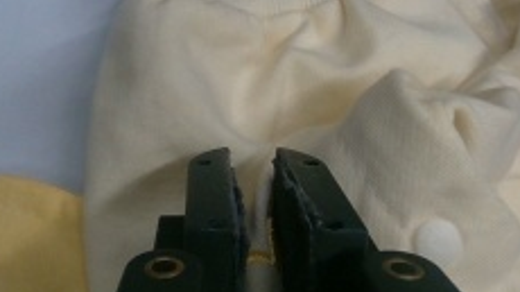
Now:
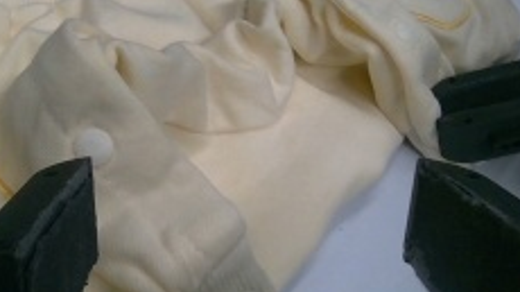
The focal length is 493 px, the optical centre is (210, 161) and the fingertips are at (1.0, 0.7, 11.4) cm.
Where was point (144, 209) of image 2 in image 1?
out of view
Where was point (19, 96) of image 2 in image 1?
[334, 170]
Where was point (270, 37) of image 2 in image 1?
out of view
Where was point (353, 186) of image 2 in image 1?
out of view
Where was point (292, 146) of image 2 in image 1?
out of view
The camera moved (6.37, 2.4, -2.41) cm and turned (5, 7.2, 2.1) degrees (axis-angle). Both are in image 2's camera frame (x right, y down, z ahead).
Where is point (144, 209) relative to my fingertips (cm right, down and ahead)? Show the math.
In image 1: out of view, so can't triangulate
Depth by eye ≈ 12.2 cm
Right of the camera = (x − centre x) × depth ÷ focal length = (144 − 210) × 12.2 ÷ 493 = -1.6 cm
Down from the camera = (y − centre y) × depth ÷ focal length = (209 − 161) × 12.2 ÷ 493 = 1.2 cm
From the fingertips = (right, down, depth) − fingertips = (-1.6, 1.2, 12.2) − (1.0, 0.7, 11.4) = (-2.6, 0.5, 0.8) cm
Would closing now pinch that exact spot? maybe
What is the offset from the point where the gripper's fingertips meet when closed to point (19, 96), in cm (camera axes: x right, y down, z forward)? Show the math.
In image 1: (334, 170)
Lens distortion: small
Corrected for the turn = (334, 170) rotated by (-5, -7.2, -2.1) degrees = (271, 209)
Parallax in x = 271 − 19 = 252 px
Pixels from centre = 271 − 210 = 61 px
Depth = (focal length × move right − pixels from centre × move ahead) ÷ parallax = (493 × 6.37 − 61 × (-2.41)) ÷ 252 = (3140.41 − (-147.01)) ÷ 252 = 3287.42 ÷ 252 = 13.0 cm
Right of the camera = (x − centre x) × depth ÷ focal length = (19 − 210) × 13.0 ÷ 493 = -5.0 cm
Down from the camera = (y − centre y) × depth ÷ focal length = (96 − 161) × 13.0 ÷ 493 = -1.7 cm
From the fingertips = (right, down, depth) − fingertips = (-5.0, -1.7, 13.0) − (1.0, 0.7, 11.4) = (-6.0, -2.4, 1.6) cm
Would closing now pinch that exact spot? no
